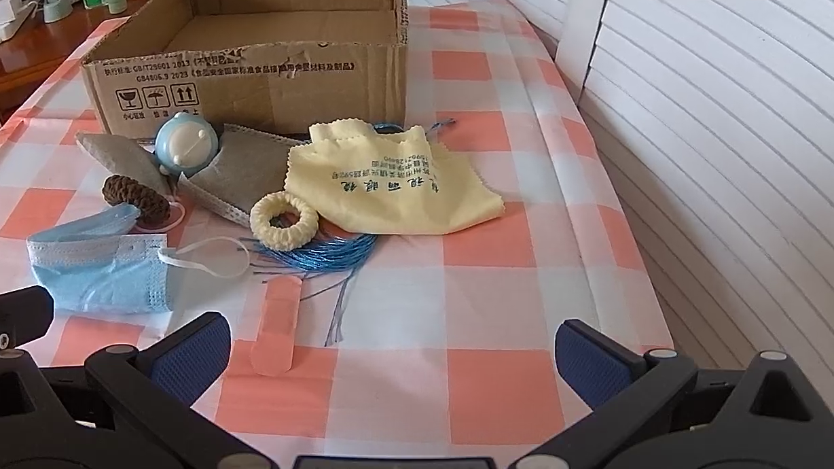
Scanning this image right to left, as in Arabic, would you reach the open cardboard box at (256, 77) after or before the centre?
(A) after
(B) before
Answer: A
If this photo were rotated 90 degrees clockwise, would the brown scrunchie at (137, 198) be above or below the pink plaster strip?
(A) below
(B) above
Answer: B
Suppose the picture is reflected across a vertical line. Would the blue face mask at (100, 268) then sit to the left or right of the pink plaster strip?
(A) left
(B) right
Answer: B
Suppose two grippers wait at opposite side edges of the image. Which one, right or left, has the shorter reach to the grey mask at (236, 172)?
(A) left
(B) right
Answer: A
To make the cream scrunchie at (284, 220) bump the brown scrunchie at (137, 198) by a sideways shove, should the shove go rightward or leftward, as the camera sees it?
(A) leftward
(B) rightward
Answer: A
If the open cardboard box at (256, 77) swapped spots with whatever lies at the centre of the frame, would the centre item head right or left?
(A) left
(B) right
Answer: A
